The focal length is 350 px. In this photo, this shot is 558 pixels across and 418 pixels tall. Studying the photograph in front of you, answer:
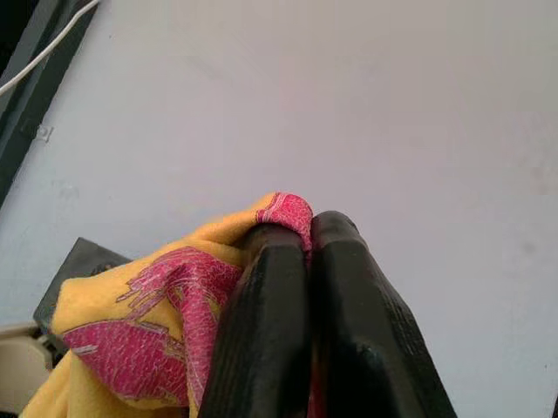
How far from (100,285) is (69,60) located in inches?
29.38

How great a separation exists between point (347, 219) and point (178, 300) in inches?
1.76

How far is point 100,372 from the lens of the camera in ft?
0.25

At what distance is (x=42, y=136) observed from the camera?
0.66 meters

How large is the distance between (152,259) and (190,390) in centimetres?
3.0

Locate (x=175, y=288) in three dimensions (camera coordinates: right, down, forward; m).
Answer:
(-0.023, 0.018, 0.078)

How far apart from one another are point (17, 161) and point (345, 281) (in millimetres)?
774

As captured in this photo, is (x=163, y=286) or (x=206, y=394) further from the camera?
(x=163, y=286)

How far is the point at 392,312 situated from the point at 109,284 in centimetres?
6.2

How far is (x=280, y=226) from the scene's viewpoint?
3.33 inches

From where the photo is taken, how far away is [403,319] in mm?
63

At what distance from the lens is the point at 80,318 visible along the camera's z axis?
0.08m

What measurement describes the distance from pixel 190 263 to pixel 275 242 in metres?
0.02

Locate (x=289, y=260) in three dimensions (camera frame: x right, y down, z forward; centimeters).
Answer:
(0.2, 1.1, 6.9)

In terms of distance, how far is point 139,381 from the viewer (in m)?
0.08

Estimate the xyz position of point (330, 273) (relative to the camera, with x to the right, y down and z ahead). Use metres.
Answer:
(0.010, 0.013, 0.069)

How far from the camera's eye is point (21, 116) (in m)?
0.64

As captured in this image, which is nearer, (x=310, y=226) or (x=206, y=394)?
(x=206, y=394)

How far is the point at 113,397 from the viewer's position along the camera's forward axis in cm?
7.9

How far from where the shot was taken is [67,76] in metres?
0.66
